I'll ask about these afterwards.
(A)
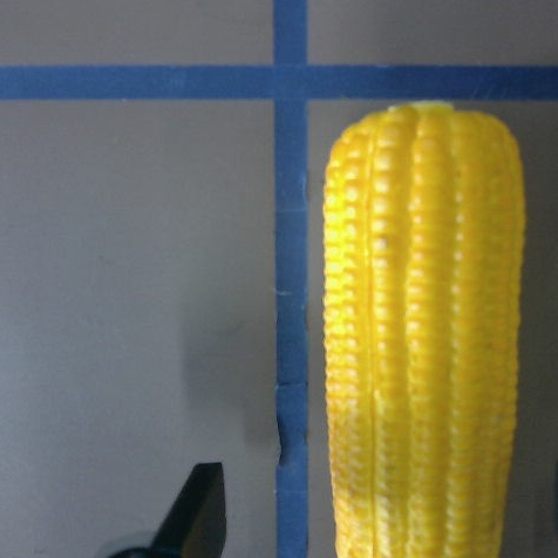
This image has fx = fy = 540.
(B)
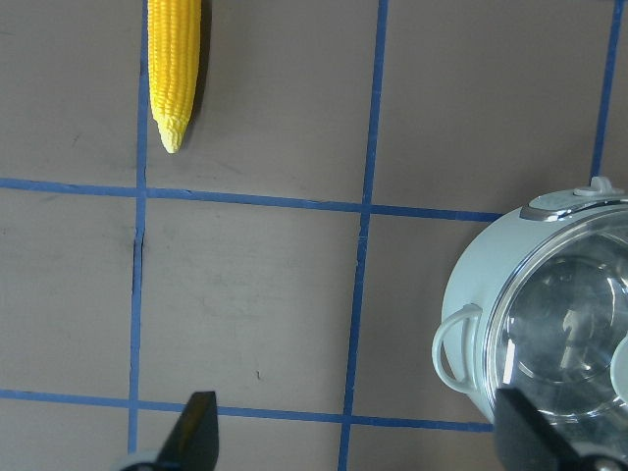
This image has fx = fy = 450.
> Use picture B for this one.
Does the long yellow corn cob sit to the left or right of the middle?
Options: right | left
left
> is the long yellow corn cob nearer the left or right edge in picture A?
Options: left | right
right
